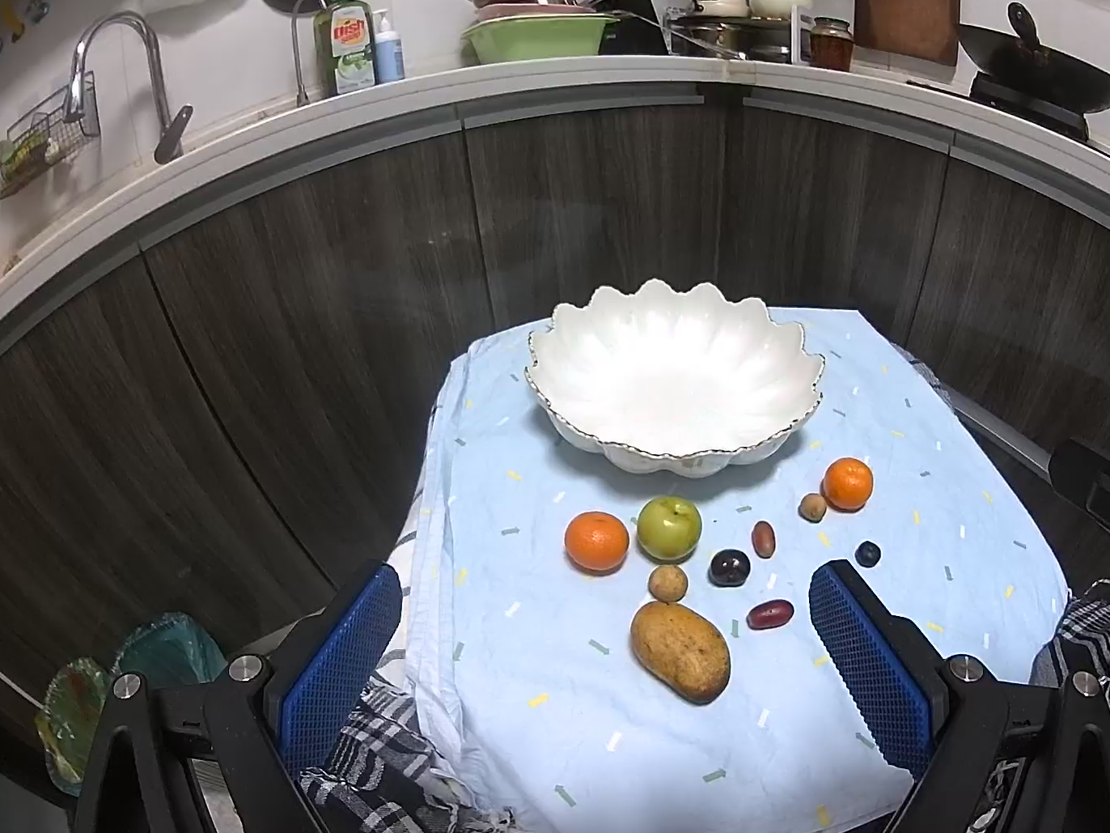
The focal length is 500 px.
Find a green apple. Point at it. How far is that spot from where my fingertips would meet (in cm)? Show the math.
Where the fingertips would meet: at (605, 550), depth ≈ 13.1 cm
Green apple: at (671, 520), depth ≈ 34.4 cm
Ahead = object depth − fingertip depth = 34.4 − 13.1 = 21.3 cm
Right of the fingertips ≈ 4.6 cm
Down from the fingertips ≈ 3.5 cm
Total distance = √(ahead² + right² + down²) = √(21.3² + 4.6² + 3.5²) = 22.1 cm
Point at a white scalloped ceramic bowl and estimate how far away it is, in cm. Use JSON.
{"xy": [689, 384], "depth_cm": 51.9}
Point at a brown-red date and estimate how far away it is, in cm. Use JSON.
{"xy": [770, 614], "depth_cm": 30.8}
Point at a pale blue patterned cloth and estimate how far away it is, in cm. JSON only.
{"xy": [536, 702], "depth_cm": 27.8}
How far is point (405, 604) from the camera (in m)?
0.332
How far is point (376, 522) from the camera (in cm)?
70.7
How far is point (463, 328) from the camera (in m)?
0.634
